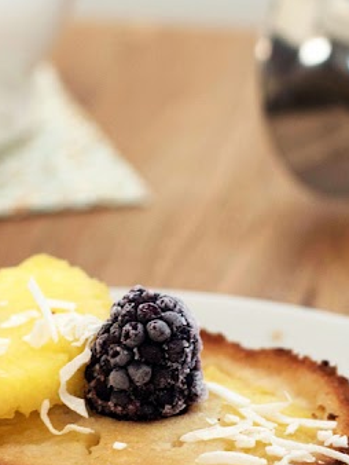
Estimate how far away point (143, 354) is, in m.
0.432
